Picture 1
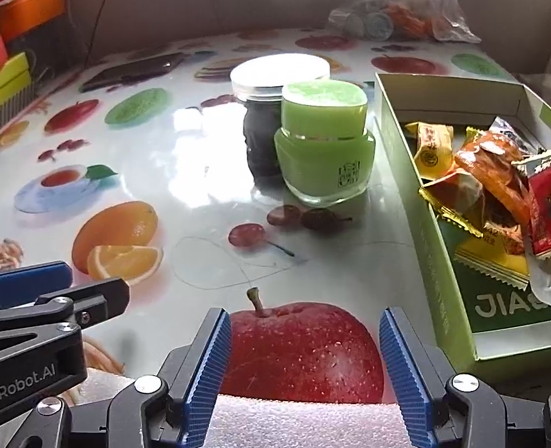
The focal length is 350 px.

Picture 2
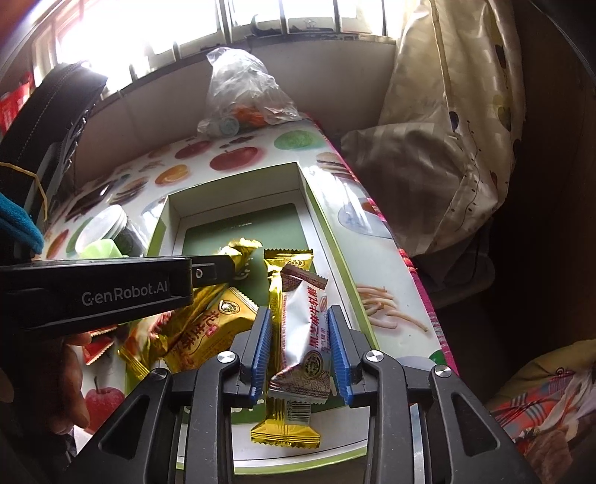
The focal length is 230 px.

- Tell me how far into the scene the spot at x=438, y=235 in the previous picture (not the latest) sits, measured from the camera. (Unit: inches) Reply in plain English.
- The spot at x=438, y=235 in the previous picture (not the latest) has a depth from the camera of 5.3 inches.
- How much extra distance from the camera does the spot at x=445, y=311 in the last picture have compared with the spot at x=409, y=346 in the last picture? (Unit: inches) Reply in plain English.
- The extra depth of the spot at x=445, y=311 in the last picture over the spot at x=409, y=346 in the last picture is 17.3 inches.
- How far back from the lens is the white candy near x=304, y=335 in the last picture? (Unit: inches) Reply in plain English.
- The distance between the lens and the white candy near x=304, y=335 in the last picture is 4.0 inches.
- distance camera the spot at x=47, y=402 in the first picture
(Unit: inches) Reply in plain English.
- The spot at x=47, y=402 in the first picture lies at roughly 2.6 inches from the camera.
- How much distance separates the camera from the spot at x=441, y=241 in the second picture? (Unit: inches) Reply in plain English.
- Seen from the camera, the spot at x=441, y=241 in the second picture lies at a depth of 16.0 inches.
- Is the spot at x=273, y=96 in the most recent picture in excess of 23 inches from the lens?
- no
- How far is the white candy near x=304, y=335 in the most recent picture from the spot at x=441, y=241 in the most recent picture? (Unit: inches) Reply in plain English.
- The distance from the white candy near x=304, y=335 in the most recent picture to the spot at x=441, y=241 in the most recent picture is 17.0 inches.
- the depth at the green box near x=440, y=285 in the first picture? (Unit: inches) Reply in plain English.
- From where the picture was taken, the green box near x=440, y=285 in the first picture is about 5.2 inches away.
